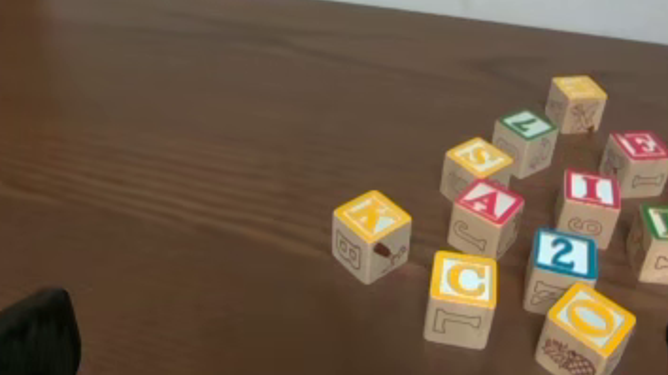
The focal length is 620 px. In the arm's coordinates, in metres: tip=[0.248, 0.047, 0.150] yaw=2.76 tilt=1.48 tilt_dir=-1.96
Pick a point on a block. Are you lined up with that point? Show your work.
Block: at (463, 302)
Where the gripper would land, going straight down: below the image
Gap right in the image ≈ 0.051 m
Gap up in the image ≈ 0.121 m
Image right, in the arm's axes = (cos(yaw), sin(yaw)) = (cos(2.76), sin(2.76)) = (-0.928, 0.372)
Image up, in the arm's axes = (-sin(yaw), cos(yaw)) = (-0.372, -0.928)
Move = gap right × image right + gap up × image up = 0.051 × (-0.928, 0.372) + 0.121 × (-0.372, -0.928) = (-0.092, -0.093) m
Goal = tip + move = (0.248, 0.047) + (-0.092, -0.093) = (0.156, -0.046) m
Length of the move = √((-0.092)² + (-0.093)²) = 0.131 m
Lined up (within 0.02 m)? 0.131 ≥ 0.02, so no
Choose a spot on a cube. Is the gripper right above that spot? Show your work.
Cube: at (370, 221)
Where the gripper would land, going straight down: below the image
Gap right in the image ≈ 0.010 m
Gap up in the image ≈ 0.171 m
Image right, in the arm's axes = (cos(yaw), sin(yaw)) = (cos(2.76), sin(2.76)) = (-0.928, 0.372)
Image up, in the arm's axes = (-sin(yaw), cos(yaw)) = (-0.372, -0.928)
Move = gap right × image right + gap up × image up = 0.010 × (-0.928, 0.372) + 0.171 × (-0.372, -0.928) = (-0.073, -0.155) m
Goal = tip + move = (0.248, 0.047) + (-0.073, -0.155) = (0.175, -0.108) m
Length of the move = √((-0.073)² + (-0.155)²) = 0.171 m
Lined up (within 0.02 m)? 0.171 ≥ 0.02, so no
